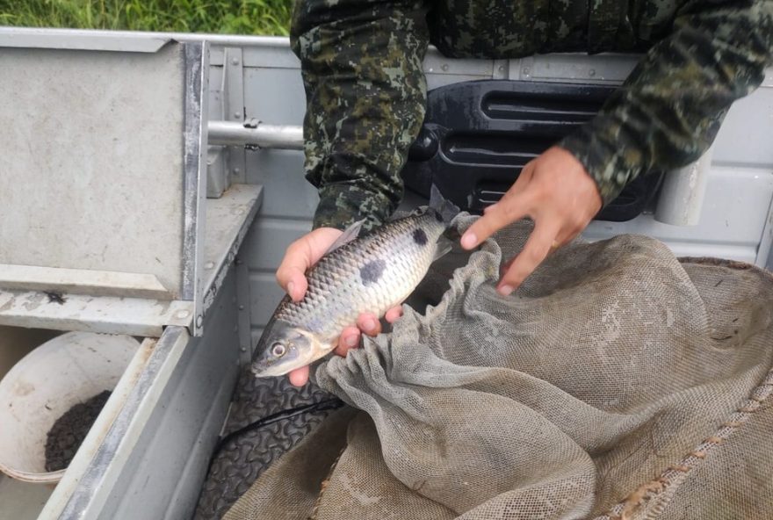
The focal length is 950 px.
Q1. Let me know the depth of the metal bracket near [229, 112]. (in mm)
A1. 1460mm from the camera.

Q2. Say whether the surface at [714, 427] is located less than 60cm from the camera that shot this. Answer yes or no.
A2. no

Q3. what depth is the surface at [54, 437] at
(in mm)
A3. Roughly 1355mm from the viewpoint.

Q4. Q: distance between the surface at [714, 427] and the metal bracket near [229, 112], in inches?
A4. roughly 33.6in

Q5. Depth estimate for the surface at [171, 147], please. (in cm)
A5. Maybe 118.0cm.

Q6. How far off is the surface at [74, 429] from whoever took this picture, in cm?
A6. Approximately 136.9cm.

